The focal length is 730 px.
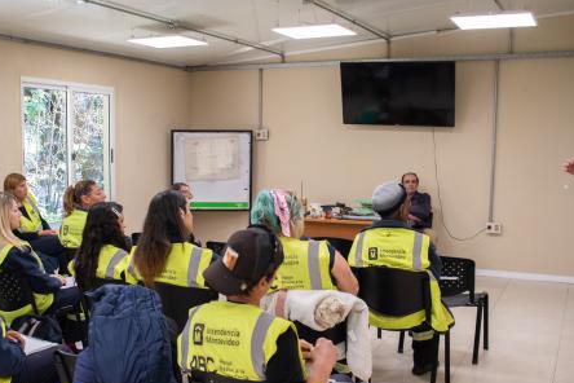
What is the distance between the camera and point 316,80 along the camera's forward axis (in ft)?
31.5

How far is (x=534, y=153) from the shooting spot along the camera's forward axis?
27.7 feet

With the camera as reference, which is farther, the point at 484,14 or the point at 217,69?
the point at 217,69

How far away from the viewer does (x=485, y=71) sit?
28.4 feet

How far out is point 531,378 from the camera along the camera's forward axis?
184 inches

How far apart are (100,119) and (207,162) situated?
1676mm

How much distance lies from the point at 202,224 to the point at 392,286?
20.9ft

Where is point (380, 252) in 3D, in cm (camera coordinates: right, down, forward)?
(51, 34, 408)

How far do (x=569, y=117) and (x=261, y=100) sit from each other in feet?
12.6

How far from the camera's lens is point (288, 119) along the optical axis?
981 cm

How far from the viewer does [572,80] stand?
827cm

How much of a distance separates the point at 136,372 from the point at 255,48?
7209mm

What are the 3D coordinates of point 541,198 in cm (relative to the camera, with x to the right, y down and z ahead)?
(282, 9, 844)

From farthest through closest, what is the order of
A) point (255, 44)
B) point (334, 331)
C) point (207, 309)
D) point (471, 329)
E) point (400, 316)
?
1. point (255, 44)
2. point (471, 329)
3. point (400, 316)
4. point (334, 331)
5. point (207, 309)

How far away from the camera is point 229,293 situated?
2275 millimetres

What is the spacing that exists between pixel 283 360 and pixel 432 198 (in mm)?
6973

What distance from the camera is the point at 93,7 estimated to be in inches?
255

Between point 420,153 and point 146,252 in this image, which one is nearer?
point 146,252

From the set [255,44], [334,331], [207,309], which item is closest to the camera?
[207,309]

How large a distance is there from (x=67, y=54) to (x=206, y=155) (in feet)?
8.16

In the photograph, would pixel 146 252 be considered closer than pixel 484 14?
Yes

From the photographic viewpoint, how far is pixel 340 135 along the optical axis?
9.46m

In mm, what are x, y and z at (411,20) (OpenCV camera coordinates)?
(1323, -1830, 8109)
